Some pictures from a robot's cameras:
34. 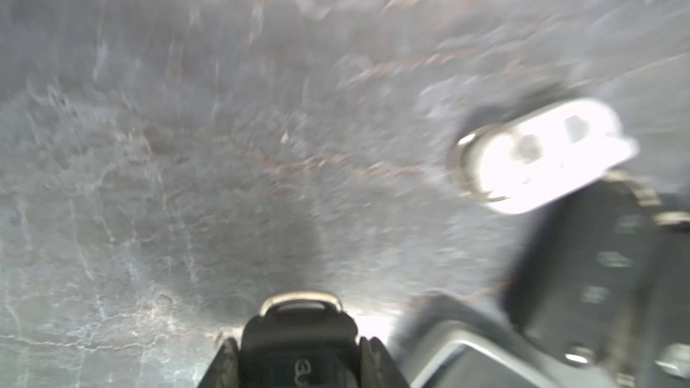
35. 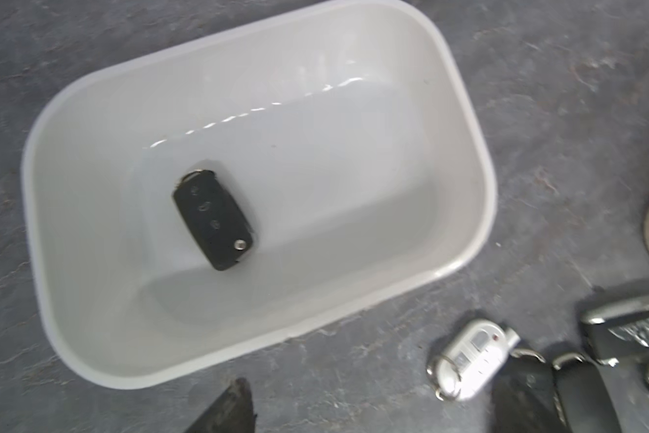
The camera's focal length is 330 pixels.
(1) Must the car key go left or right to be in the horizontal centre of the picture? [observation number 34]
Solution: Left
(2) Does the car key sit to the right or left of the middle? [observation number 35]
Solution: Left
